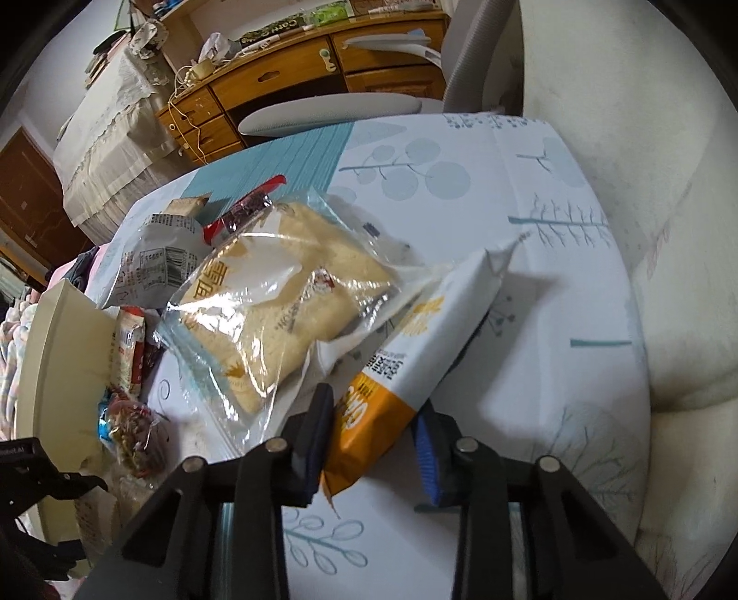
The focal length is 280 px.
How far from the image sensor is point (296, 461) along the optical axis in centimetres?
7.2

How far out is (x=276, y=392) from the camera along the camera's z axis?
0.401 ft

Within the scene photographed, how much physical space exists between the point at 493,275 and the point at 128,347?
0.247 metres

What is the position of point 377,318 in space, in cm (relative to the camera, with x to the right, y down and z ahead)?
(0.3, 0.1, 12.7)

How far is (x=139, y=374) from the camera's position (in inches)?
6.38

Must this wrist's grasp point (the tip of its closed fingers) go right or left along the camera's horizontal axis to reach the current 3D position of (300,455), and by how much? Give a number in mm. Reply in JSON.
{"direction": "left", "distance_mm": 21}

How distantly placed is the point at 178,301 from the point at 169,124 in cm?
125.0

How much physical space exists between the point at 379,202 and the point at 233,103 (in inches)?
40.75

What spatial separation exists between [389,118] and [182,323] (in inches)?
10.42

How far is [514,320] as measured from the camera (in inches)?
5.29

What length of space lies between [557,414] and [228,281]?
184 millimetres

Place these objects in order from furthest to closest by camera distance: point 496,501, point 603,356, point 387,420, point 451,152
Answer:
point 451,152
point 603,356
point 387,420
point 496,501

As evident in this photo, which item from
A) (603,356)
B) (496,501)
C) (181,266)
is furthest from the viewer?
(181,266)

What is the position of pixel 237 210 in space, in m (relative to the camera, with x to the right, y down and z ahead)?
(-0.096, -0.077, 0.179)

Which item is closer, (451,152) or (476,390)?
(476,390)

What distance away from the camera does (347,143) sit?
0.233 meters

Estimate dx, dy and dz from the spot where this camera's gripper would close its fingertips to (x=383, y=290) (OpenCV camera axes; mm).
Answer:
(5, -48, 2)

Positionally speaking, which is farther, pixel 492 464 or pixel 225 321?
pixel 225 321

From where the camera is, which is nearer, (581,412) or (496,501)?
(496,501)

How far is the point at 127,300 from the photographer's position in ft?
0.466

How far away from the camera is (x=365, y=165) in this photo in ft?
0.697

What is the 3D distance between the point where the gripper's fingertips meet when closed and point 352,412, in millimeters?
32

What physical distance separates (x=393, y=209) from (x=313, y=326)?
0.105 m

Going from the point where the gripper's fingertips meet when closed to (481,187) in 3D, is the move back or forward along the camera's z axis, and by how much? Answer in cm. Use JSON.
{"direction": "forward", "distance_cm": 4.6}

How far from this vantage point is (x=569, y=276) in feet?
0.444

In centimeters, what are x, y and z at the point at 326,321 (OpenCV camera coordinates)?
(-2.0, 0.2, 12.7)

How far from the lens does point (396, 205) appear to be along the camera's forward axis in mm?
185
